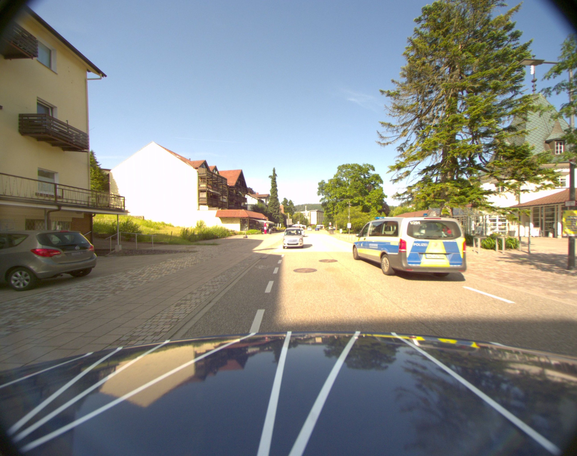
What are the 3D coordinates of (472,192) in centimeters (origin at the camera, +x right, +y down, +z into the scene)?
(1114, -228, 1237)

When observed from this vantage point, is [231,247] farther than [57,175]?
Yes

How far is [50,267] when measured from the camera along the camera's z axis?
5424 mm

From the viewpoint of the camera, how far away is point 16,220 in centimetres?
971

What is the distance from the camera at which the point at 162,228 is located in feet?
107

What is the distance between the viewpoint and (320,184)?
73.2 m

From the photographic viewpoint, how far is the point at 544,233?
21.3 m

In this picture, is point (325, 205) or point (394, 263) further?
point (325, 205)

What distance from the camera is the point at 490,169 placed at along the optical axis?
498 inches

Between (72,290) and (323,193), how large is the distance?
77.5 meters

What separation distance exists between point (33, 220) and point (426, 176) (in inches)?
937

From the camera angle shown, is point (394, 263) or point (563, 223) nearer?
point (394, 263)

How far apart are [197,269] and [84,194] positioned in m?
8.03

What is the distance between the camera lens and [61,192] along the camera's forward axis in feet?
38.4

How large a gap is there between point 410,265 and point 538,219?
1137 inches

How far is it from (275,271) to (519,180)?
51.3 feet

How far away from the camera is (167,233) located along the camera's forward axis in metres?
26.3

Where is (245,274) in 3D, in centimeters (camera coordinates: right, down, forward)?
(-168, 168, 772)

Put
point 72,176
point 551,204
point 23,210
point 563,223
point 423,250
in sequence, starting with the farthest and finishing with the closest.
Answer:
point 551,204 > point 72,176 > point 23,210 > point 563,223 > point 423,250

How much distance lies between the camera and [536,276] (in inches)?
262

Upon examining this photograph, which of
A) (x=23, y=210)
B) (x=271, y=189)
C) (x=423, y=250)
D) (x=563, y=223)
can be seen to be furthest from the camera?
(x=271, y=189)

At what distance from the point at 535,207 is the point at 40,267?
1412 inches

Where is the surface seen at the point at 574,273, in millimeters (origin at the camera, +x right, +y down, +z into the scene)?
(9511, 1453, 6774)
